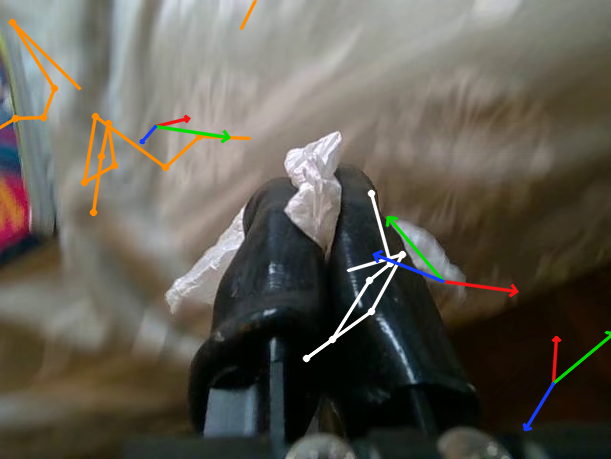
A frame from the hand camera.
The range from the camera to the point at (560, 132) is 18.0 cm.
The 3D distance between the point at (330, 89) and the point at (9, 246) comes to 16.5 cm.
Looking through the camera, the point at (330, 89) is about 18.5 cm away.
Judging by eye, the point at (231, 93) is 19.5 cm from the camera.
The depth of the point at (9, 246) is 17.4 cm.
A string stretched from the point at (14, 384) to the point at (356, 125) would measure 20.0 cm.
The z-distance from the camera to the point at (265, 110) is 18.8 cm.
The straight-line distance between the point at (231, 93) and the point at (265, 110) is 2.2 cm.
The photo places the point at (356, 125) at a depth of 18.0 cm.
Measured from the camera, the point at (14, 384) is 17.9 cm away.
